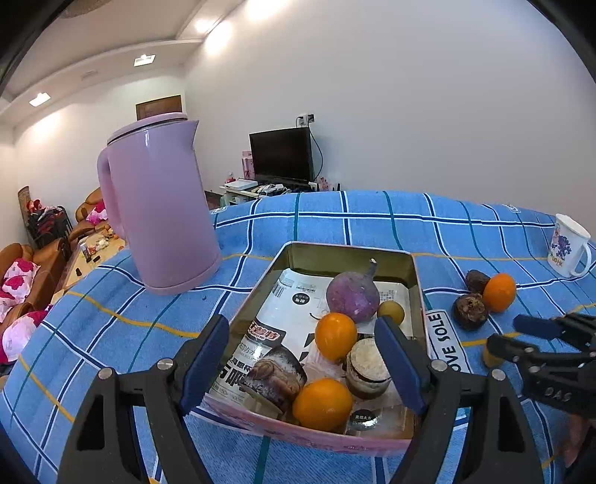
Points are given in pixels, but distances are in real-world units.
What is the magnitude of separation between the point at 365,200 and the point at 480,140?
3.697 feet

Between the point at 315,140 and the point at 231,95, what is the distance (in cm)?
147.1

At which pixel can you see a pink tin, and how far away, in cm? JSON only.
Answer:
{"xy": [350, 249], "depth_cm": 25.5}

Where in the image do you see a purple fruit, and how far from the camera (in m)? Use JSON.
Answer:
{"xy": [352, 296], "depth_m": 0.192}

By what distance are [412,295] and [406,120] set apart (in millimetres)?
1363

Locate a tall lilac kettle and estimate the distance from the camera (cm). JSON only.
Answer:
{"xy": [160, 208], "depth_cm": 23.0}

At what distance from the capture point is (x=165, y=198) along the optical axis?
229 mm

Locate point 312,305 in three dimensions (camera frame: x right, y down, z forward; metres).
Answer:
(0.013, 0.052, 0.242)

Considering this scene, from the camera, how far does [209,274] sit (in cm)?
30.4

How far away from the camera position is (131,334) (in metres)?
0.203

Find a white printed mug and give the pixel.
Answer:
(568, 245)

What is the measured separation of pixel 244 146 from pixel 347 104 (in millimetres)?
1475

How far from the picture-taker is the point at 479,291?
21.5 cm

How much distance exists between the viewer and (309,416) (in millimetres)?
115

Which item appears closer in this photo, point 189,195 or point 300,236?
point 189,195

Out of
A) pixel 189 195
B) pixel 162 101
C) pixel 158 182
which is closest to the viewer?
pixel 158 182

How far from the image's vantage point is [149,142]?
7.52 inches

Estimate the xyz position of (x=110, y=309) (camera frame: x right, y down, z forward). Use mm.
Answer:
(-263, 73, 228)

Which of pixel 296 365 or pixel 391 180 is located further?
pixel 391 180

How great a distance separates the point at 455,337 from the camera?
0.177 m

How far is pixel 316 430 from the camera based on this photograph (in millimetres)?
92
